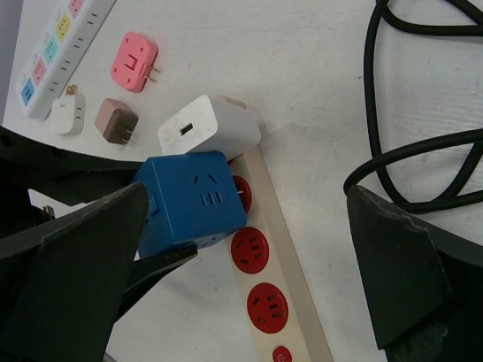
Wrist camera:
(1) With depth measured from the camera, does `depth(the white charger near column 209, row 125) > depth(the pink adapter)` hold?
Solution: No
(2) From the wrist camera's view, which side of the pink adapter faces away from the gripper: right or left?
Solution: Left
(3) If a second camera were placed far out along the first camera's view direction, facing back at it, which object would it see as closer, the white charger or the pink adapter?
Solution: The pink adapter
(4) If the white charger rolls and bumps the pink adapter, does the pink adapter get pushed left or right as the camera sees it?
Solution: Left
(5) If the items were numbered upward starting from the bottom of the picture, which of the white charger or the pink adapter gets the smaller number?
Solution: The white charger
